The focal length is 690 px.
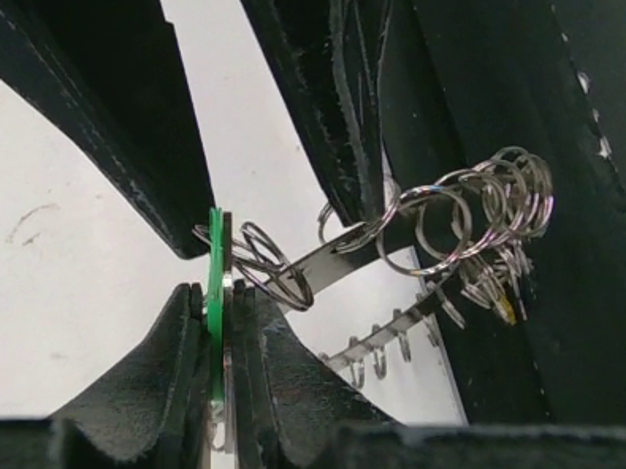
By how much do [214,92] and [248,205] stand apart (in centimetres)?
7.1

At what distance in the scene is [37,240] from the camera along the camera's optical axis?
0.429 meters

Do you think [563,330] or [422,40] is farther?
[422,40]

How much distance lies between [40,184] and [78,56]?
0.342 m

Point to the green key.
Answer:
[213, 259]

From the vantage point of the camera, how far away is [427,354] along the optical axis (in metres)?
0.347

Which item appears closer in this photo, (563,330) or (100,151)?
(100,151)

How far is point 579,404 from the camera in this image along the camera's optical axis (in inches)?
12.77

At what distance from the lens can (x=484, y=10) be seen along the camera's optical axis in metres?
0.353

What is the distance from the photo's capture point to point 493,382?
1.108 feet

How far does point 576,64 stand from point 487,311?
0.124m

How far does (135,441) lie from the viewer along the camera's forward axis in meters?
0.068

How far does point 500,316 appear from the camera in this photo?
338mm

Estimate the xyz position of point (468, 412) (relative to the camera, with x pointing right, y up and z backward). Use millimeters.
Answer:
(73, -85, -340)

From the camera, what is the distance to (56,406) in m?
0.412

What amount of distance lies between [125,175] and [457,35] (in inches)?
10.49

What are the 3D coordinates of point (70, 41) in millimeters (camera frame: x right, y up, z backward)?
(-43, 34, -118)

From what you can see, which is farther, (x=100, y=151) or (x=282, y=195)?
(x=282, y=195)
